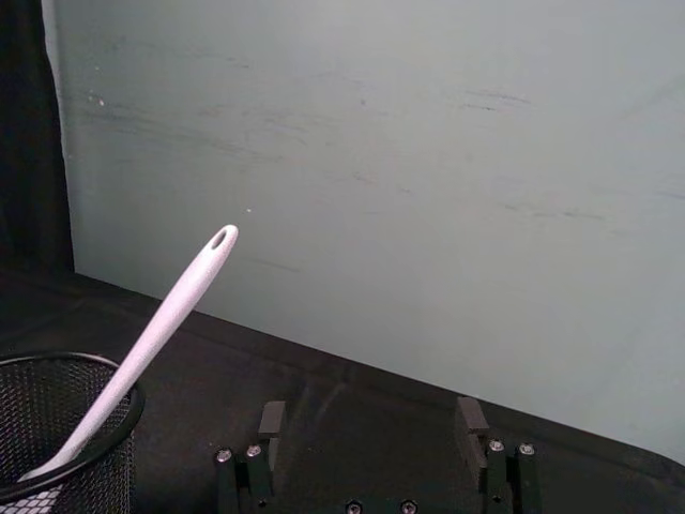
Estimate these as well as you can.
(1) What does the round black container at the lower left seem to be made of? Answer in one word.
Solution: Metal
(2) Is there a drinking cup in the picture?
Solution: No, there is no drinking cup in view.
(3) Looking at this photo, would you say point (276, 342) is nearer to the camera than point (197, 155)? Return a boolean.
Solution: True
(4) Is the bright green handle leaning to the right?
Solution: The handle does lean to the right, but it is a pale pinkish white rather than bright green.
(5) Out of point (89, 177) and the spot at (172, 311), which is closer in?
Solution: spot at (172, 311)
